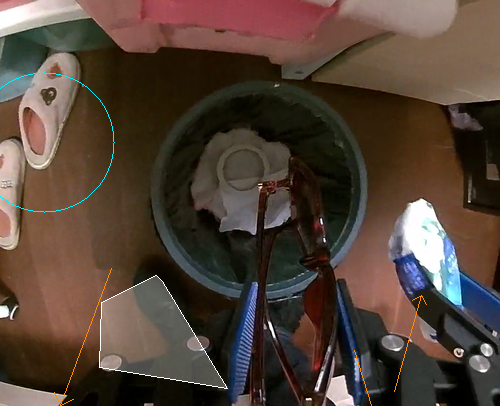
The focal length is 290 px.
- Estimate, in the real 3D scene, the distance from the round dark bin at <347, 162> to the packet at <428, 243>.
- 26.0 centimeters.
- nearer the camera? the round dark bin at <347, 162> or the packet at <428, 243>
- The packet.
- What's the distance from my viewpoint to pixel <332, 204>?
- 41.9 centimeters.
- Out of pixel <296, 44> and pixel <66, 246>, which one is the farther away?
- Pixel <66, 246>.
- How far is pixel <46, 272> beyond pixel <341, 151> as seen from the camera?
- 20.9 centimeters.
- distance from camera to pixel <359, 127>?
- 66.2 centimeters.
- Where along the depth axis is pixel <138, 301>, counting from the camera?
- 58.9 centimeters.
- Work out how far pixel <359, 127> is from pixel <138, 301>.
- 65.6 centimeters.
